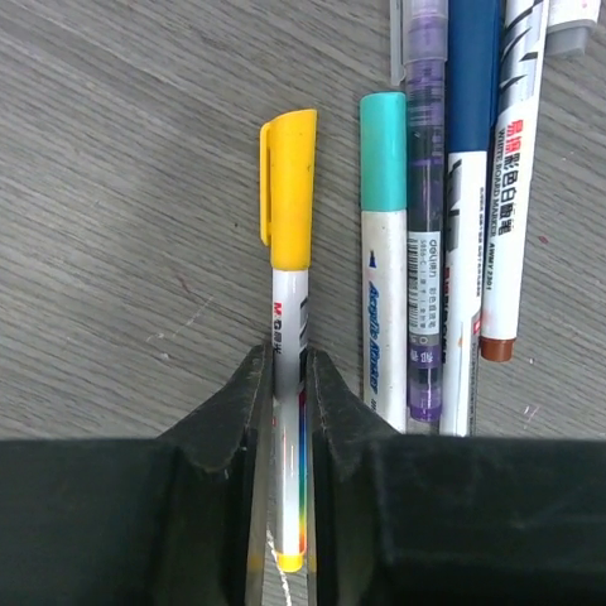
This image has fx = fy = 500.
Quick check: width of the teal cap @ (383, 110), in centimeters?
1.2 centimeters

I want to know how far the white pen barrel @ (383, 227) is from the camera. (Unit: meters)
0.134 meters

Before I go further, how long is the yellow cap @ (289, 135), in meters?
0.040 meters

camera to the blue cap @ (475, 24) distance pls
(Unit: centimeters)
12.2 centimeters

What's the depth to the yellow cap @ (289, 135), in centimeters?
12.5 centimeters

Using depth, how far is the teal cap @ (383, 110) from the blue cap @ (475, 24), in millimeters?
30 millimeters

